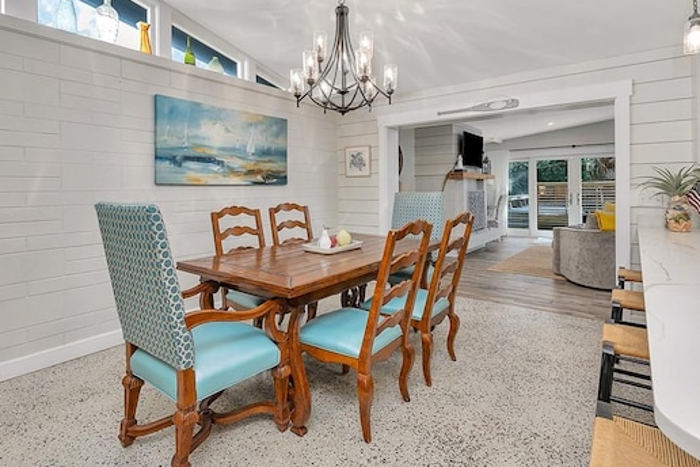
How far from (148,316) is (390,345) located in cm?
113

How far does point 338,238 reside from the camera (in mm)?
2650

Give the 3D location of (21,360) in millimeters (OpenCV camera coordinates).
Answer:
(-2133, 817, 2526)

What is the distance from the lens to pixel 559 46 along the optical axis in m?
3.23

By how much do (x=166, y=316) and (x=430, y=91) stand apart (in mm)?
3718

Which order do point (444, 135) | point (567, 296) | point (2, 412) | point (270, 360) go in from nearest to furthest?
point (270, 360), point (2, 412), point (567, 296), point (444, 135)

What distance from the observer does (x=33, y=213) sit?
2514mm

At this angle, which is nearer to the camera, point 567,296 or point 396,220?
point 396,220

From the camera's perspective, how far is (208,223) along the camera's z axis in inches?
141

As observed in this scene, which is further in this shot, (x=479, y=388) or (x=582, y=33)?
(x=582, y=33)

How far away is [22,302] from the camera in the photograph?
2521mm

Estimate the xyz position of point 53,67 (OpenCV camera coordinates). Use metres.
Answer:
(-2.00, -1.12, 2.52)

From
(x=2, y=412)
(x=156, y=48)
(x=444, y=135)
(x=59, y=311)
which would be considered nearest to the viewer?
(x=2, y=412)

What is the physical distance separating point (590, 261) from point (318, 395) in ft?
12.5

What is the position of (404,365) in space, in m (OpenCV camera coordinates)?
(0.29, 0.70, 2.09)

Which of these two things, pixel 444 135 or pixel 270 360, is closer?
pixel 270 360

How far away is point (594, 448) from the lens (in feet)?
3.31

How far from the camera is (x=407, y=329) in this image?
6.81 ft

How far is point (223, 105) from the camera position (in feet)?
11.7

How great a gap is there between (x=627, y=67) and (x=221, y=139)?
11.8ft

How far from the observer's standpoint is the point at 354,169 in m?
4.85

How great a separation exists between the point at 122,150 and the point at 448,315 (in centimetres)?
271

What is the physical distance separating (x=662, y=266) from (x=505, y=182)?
28.0 feet
